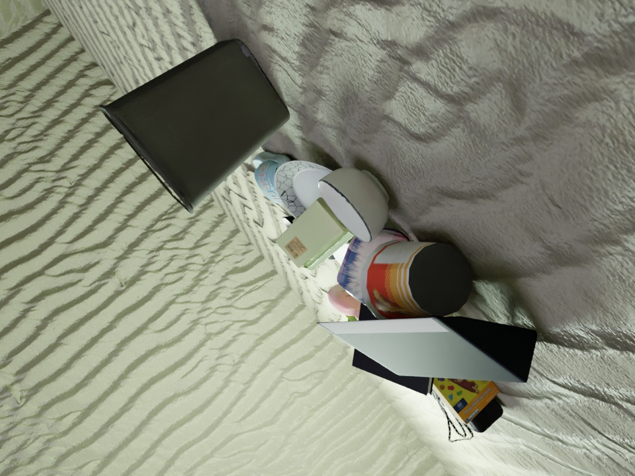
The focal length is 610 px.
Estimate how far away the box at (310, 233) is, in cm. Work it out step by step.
Edges: (288, 256), (336, 217)
True span ≈ 10.3 cm
Span in pixels = √((336 − 288)² + (256 − 217)²) = 62 px
Depth = focal length × true span / span in pixels = 610 × 10.3 / 62 = 101.3 cm
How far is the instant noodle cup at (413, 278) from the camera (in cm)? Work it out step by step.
Edges: (365, 279), (472, 279)
True span ≈ 14.6 cm
Span in pixels = 472 − 365 = 107 px
Depth = focal length × true span / span in pixels = 610 × 14.6 / 107 = 83.2 cm
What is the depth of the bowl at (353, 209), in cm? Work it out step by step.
Edges: (331, 171), (379, 232)
True span ≈ 11.2 cm
Span in pixels = √((379 − 331)² + (232 − 171)²) = 78 px
Depth = focal length × true span / span in pixels = 610 × 11.2 / 78 = 87.6 cm
